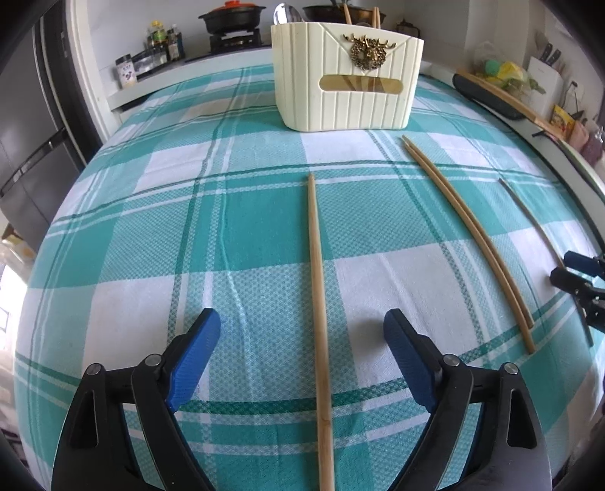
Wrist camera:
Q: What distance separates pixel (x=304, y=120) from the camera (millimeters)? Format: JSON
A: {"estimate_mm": 221}
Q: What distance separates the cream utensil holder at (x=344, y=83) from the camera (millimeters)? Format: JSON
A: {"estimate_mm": 189}
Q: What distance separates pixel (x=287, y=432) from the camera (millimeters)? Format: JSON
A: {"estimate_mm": 83}
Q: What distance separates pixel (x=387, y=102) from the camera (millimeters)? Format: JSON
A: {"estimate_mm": 212}
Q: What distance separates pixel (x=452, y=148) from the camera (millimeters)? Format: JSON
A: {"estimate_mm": 229}
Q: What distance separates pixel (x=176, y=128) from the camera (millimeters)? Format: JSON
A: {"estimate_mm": 268}
